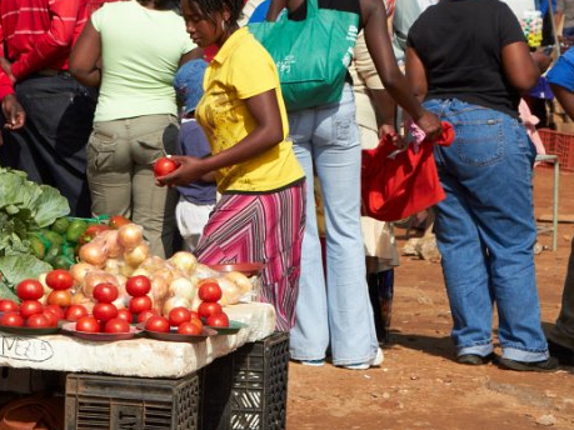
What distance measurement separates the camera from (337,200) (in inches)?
310

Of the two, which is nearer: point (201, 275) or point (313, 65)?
point (201, 275)

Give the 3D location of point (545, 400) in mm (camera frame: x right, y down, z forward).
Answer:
(1182, 849, 7852)

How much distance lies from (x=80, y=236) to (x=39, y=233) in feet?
0.65

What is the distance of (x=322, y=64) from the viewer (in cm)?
742

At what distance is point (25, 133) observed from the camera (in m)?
8.02

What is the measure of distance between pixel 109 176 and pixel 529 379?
2318 millimetres

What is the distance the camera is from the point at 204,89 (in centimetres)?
667

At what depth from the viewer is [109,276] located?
6009 mm

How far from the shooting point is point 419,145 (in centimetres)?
802

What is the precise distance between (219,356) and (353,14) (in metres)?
2.10

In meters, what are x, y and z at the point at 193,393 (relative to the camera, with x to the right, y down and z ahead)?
(-0.32, 0.60, 5.68)

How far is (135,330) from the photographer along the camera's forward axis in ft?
18.3

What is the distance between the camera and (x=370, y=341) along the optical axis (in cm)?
813

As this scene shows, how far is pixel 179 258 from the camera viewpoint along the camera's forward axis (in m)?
6.20

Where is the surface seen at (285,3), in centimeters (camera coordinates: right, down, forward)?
(0, -94, 744)

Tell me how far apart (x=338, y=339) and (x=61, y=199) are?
203cm

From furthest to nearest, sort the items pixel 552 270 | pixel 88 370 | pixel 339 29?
pixel 552 270 > pixel 339 29 > pixel 88 370

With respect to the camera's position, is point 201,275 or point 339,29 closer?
point 201,275

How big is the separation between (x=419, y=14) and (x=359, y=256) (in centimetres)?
167

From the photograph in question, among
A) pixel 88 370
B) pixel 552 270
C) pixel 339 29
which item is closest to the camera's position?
pixel 88 370

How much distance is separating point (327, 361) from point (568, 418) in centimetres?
126

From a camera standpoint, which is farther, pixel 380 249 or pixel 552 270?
pixel 552 270
